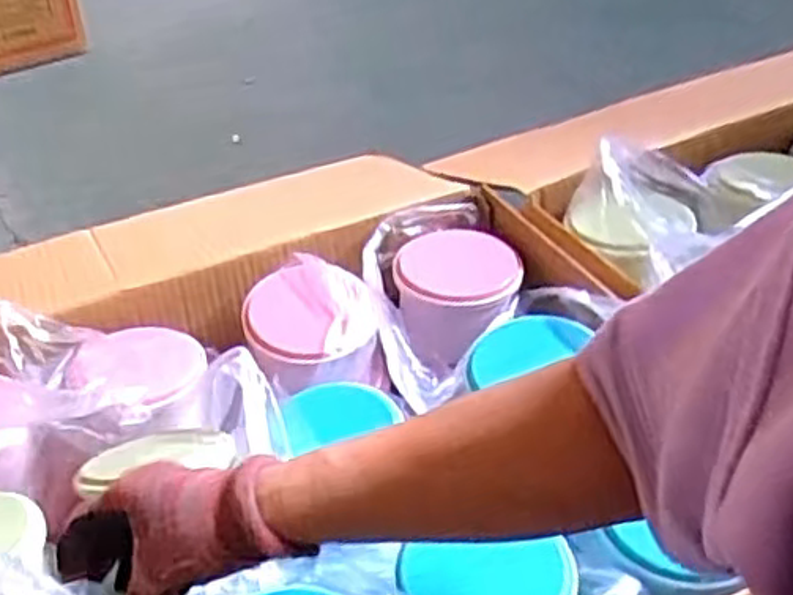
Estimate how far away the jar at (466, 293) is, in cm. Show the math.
Opposite edges: (442, 229), (442, 377)
True size ≈ 12.2 cm
Size in pixels = 377 - 229 = 148 px
Focal length ≈ 920 px
Distance from the camera = focal length * true size / size in pixels = 920 * 12.2 / 148 = 75.8 cm
